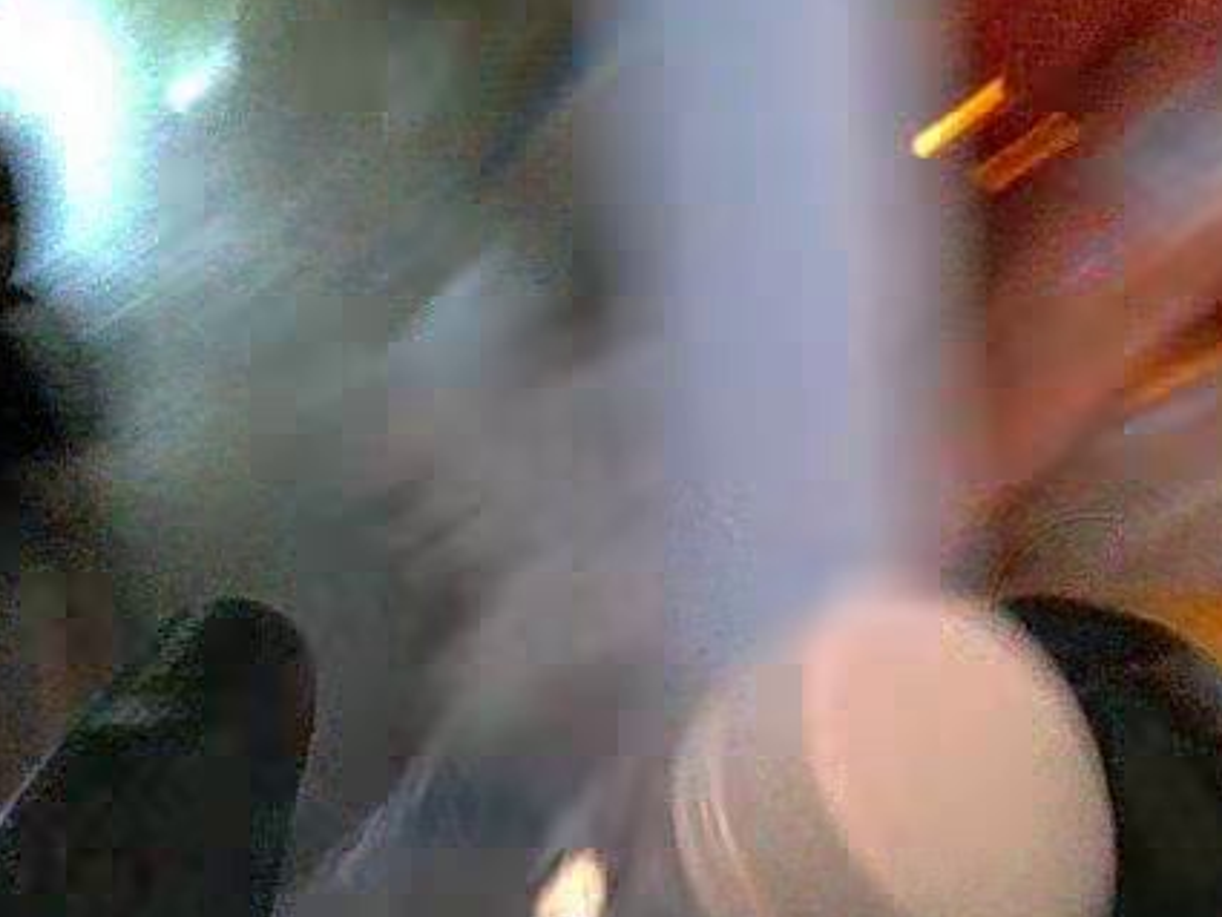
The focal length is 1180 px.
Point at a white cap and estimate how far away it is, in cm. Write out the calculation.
Position in the image: (889, 791)
Opposite edges: (673, 791), (1102, 778)
Size in the image = √((1102 − 673)² + (791 − 778)²) = 429 px
Actual size ≈ 2.9 cm
Distance from the camera = focal length × actual size ÷ size in the image = 1180 × 2.9 ÷ 429 = 8.0 cm
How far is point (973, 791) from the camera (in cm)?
7.5
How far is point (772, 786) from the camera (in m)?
0.074
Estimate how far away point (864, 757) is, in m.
0.073
